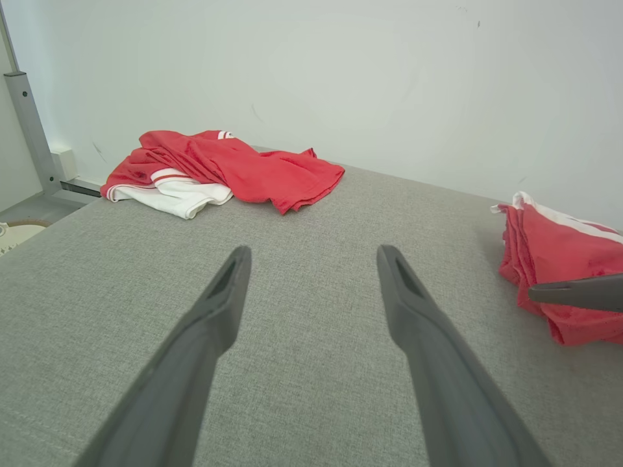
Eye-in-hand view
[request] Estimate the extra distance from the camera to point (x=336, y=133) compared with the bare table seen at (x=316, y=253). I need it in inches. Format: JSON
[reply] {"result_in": 15.0}
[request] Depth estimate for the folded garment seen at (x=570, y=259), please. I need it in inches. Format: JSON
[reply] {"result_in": 11.1}
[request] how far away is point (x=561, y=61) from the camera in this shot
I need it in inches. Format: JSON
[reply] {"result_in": 20.9}
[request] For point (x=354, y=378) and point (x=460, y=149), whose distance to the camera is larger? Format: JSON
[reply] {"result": "point (x=460, y=149)"}
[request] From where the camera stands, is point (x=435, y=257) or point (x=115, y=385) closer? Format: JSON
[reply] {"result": "point (x=115, y=385)"}
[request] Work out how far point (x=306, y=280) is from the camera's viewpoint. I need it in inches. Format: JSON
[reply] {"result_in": 10.9}
